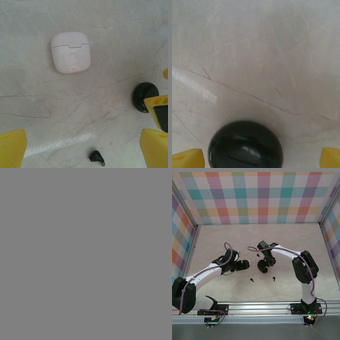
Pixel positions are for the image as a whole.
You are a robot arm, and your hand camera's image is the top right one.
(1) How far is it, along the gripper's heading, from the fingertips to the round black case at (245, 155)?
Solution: 0.6 centimeters.
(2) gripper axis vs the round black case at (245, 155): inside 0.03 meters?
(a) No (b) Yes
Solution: (b)
